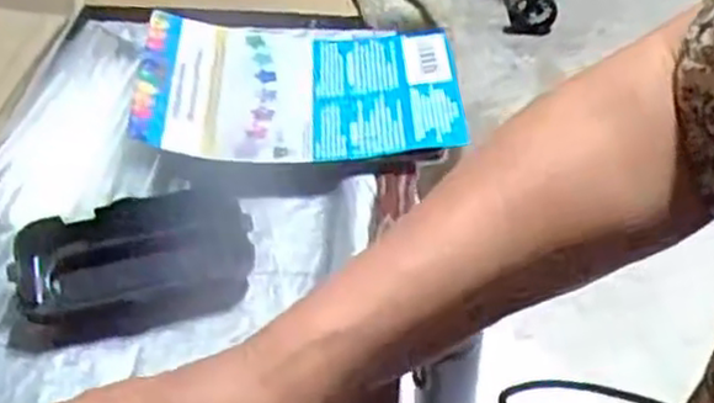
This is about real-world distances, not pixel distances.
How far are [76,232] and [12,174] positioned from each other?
0.209 ft

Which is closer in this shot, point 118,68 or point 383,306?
point 383,306

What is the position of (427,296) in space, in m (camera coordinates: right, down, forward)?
(0.025, 0.034, 0.311)

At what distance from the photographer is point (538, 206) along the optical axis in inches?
12.73

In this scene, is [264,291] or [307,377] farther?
[264,291]

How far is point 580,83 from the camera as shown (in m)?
0.348

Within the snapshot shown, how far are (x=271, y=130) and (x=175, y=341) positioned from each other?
0.134 metres

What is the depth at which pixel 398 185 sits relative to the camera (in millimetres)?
461

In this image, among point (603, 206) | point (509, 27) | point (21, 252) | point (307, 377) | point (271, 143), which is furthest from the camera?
point (509, 27)

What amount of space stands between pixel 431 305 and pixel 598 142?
8.9 cm

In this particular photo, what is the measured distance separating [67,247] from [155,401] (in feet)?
0.534

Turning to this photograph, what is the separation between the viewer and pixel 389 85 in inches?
19.65

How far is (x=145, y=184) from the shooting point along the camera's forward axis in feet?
1.486

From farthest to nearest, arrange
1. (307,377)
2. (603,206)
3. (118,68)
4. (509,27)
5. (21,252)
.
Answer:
(509,27), (118,68), (21,252), (603,206), (307,377)

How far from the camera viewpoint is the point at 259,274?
43.1 centimetres

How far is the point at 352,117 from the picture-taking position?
0.488 m

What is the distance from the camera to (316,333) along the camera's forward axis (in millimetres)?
298

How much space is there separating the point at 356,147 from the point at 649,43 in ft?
0.552

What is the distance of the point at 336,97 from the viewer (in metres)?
0.501

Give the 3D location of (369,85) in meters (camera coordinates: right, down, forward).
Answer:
(0.007, -0.067, 0.502)

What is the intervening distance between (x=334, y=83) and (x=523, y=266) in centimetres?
22.0

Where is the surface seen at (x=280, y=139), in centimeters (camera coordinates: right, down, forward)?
(-4.2, -3.4, 47.6)

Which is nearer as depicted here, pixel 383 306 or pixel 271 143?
pixel 383 306
